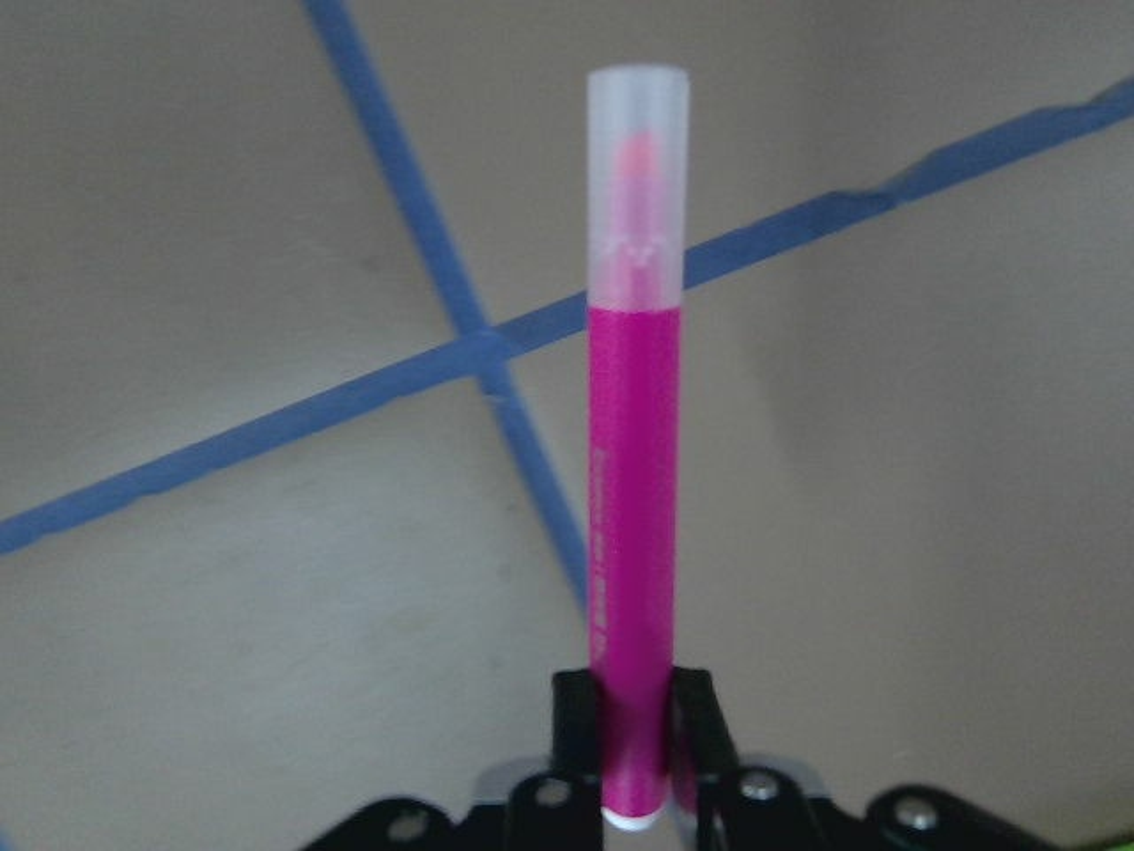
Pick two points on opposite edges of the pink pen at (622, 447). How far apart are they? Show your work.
Actual size ≈ 1.4 cm
Endpoints: (590, 447), (675, 447)
Size in the image = 675 - 590 = 85 px
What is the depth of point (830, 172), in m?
0.209
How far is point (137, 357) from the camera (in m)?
0.236
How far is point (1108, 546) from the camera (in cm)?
22.9
